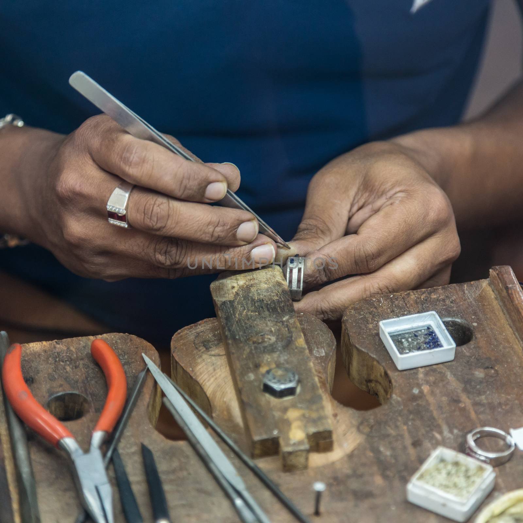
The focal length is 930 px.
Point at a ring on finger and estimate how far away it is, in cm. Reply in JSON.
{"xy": [119, 205], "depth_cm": 52.2}
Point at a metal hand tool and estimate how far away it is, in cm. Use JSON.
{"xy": [152, 136], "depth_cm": 50.3}
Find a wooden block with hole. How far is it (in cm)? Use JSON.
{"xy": [265, 359], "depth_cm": 47.9}
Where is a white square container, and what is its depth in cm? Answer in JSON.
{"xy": [425, 352], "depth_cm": 48.7}
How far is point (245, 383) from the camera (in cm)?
46.5
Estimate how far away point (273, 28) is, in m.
0.635
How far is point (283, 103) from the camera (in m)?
0.667
